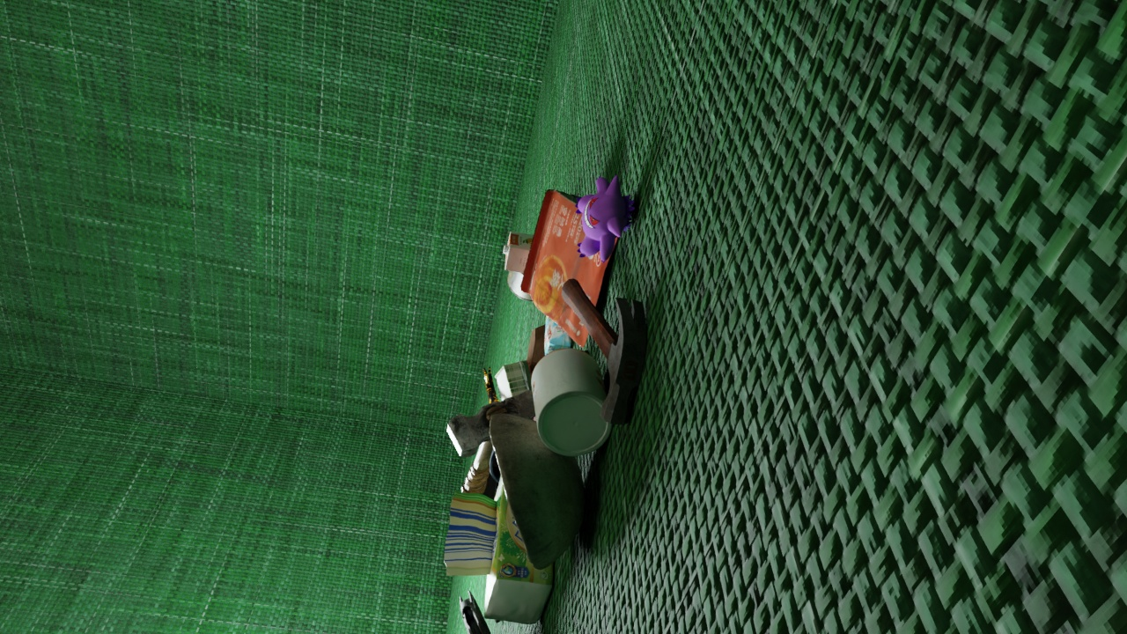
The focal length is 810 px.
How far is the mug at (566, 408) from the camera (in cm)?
89.1
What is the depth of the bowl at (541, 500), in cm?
91.1
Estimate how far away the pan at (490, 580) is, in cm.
148.4
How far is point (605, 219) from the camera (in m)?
0.907
